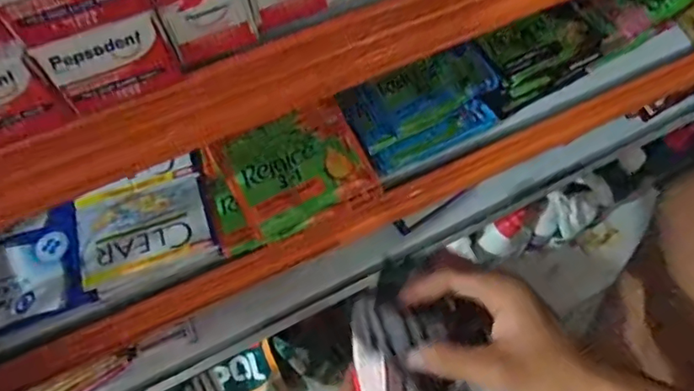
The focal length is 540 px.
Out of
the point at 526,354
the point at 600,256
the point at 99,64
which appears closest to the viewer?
the point at 99,64

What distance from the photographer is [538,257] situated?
2.913 feet

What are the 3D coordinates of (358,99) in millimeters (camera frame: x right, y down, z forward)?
(8, -71, 400)

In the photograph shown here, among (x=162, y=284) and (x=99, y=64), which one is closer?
(x=99, y=64)

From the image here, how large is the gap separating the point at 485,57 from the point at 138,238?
0.934 ft

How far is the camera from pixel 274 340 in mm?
604

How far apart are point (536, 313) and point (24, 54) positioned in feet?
1.033

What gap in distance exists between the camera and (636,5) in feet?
1.430

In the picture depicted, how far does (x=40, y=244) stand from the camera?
0.382 meters

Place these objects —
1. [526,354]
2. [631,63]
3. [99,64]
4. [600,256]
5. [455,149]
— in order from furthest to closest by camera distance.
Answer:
1. [600,256]
2. [631,63]
3. [455,149]
4. [526,354]
5. [99,64]

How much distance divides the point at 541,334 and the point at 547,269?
22.61 inches

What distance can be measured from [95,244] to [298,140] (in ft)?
0.510

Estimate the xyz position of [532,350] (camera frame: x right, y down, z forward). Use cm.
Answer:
(11.8, 9.9, 34.6)

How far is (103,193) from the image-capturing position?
392 millimetres

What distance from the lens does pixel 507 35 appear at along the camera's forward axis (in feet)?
1.420

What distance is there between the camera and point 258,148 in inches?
14.87

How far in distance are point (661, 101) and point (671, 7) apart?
177 millimetres

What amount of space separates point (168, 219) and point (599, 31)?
36.1cm

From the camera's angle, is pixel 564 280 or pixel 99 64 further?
pixel 564 280

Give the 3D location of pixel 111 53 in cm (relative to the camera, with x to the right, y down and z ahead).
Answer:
(-8.2, -4.9, 18.9)

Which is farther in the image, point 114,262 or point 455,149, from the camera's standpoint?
point 455,149

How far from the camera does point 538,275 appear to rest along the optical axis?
0.888 m

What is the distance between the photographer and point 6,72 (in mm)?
179
